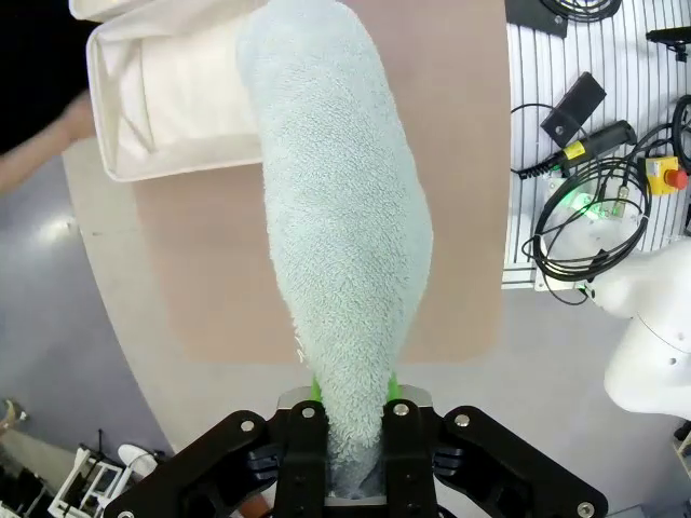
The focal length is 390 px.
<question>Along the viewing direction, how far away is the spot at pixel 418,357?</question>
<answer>68.3 centimetres.</answer>
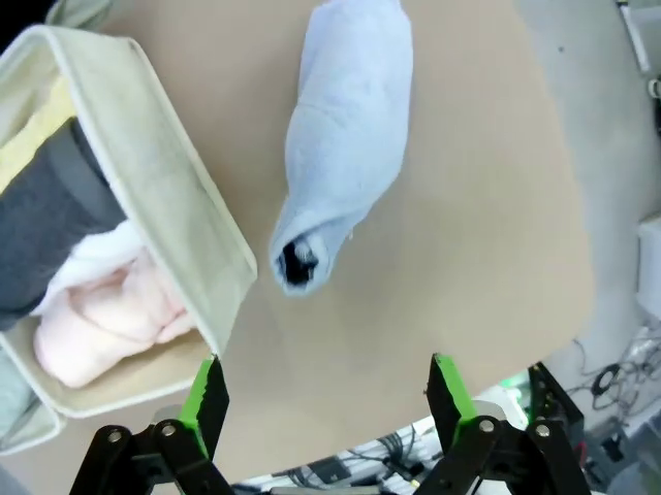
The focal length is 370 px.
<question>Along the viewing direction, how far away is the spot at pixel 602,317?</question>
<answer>157.2 centimetres.</answer>
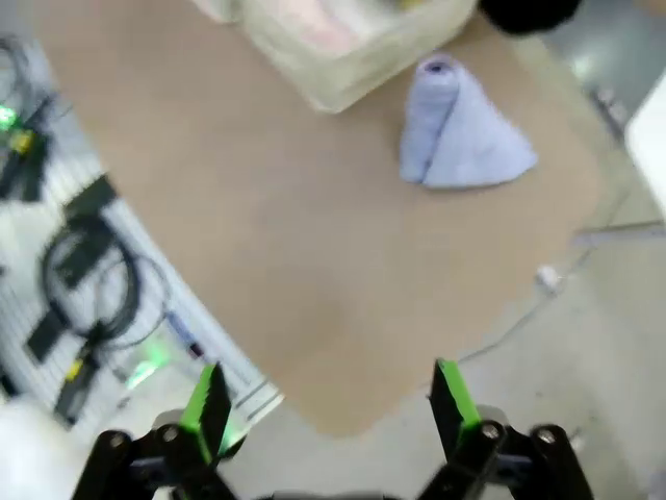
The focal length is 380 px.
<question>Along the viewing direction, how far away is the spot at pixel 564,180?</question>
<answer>49.7 centimetres.</answer>
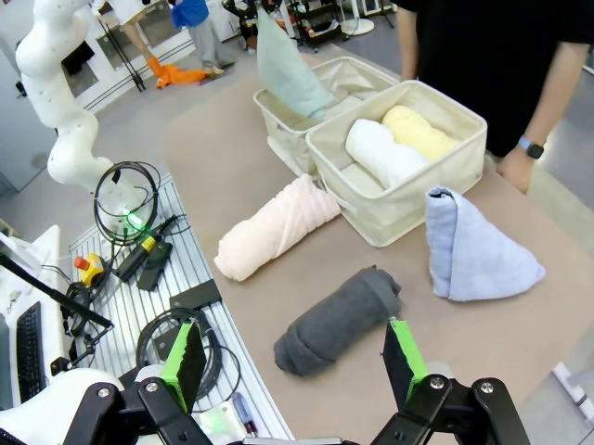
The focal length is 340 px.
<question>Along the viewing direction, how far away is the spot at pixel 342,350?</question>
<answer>46.8 centimetres.</answer>
